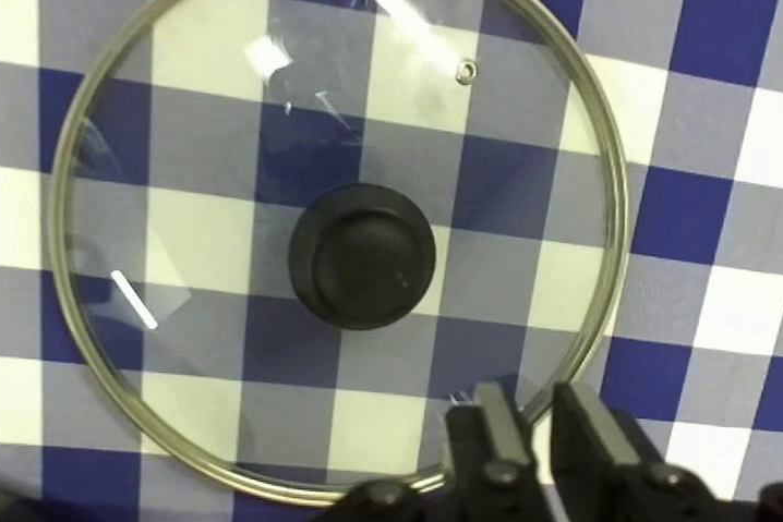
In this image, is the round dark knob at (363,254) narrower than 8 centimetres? Yes.
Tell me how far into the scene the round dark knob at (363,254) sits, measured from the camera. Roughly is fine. About 30 centimetres.
